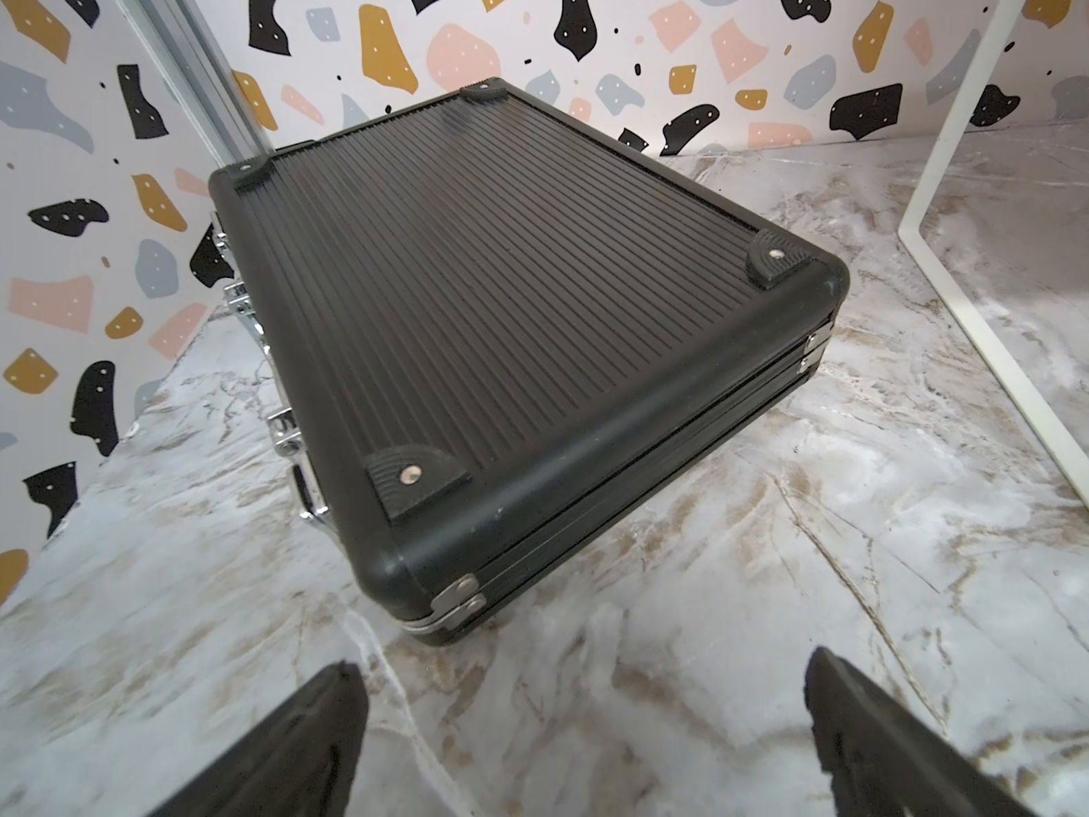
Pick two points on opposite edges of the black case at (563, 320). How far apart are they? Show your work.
True size: about 20.2 cm
Opposite edges: (294, 419), (794, 236)
Size in pixels = sqrt((794 - 294)^2 + (419 - 236)^2) = 532 px
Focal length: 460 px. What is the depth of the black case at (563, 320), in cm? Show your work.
Distance from the camera = focal length * true size / size in pixels = 460 * 20.2 / 532 = 17.5 cm
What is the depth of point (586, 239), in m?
0.20
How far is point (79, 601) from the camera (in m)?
0.19
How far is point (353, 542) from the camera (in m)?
0.12
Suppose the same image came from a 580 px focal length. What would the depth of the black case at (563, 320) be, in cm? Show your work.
Distance from the camera = focal length * true size / size in pixels = 580 * 20.2 / 532 = 22.0 cm
